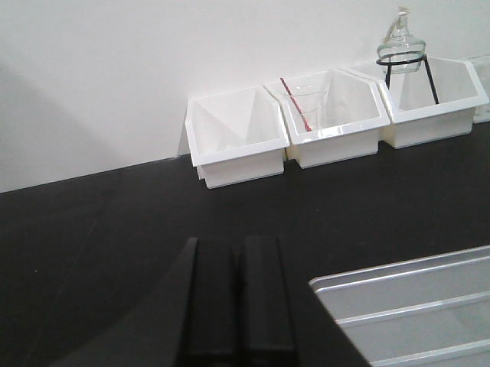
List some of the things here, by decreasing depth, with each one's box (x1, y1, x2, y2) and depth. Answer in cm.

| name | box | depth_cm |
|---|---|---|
| white plastic bin | [185, 86, 289, 188] | 79.3 |
| clear plastic cup | [286, 85, 326, 132] | 71.1 |
| white plastic bin | [266, 69, 389, 168] | 69.0 |
| clear glass dispenser | [377, 7, 426, 73] | 64.0 |
| black metal stand | [376, 54, 439, 104] | 64.0 |
| white plastic bin | [346, 57, 488, 148] | 58.6 |
| gray metal tray | [309, 246, 490, 367] | 31.4 |

